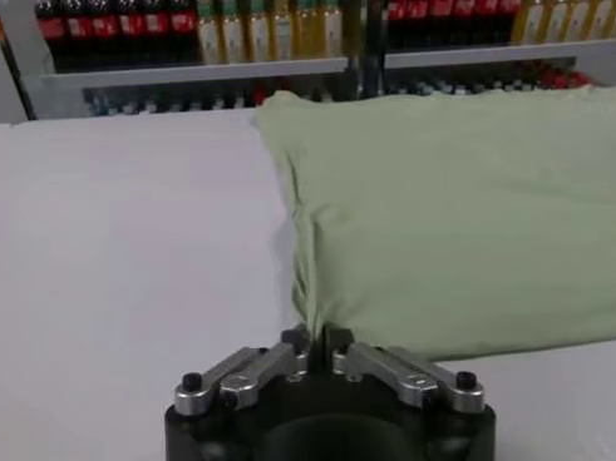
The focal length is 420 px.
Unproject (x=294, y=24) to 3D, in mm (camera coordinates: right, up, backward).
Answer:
(-42, 604, -1219)

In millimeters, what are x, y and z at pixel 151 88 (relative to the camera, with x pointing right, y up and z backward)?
(-548, 495, -1424)

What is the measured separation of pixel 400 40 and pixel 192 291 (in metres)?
1.229

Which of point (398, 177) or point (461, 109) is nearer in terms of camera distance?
point (398, 177)

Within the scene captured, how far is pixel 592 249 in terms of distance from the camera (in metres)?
0.332

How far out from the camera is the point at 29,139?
525 millimetres

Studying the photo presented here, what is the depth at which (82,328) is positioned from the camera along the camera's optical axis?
0.858 ft

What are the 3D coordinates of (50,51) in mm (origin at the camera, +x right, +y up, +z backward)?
(-740, 513, -1157)

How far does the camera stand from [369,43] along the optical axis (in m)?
1.164

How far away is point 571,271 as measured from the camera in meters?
0.313

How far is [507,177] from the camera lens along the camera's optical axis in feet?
1.382

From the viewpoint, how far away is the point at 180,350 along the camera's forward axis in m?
0.248

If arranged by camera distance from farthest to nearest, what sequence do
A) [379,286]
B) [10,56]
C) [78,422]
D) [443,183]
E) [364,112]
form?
[10,56] > [364,112] > [443,183] > [379,286] > [78,422]

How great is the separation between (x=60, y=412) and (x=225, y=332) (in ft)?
0.322

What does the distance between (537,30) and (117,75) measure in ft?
4.217

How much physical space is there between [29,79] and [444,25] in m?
1.223

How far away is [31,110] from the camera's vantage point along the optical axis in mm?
1139

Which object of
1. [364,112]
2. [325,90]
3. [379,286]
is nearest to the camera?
[379,286]

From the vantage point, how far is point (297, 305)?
0.924 feet

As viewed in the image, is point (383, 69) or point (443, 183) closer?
point (443, 183)

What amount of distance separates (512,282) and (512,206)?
10.3cm

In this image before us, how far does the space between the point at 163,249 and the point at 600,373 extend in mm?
307
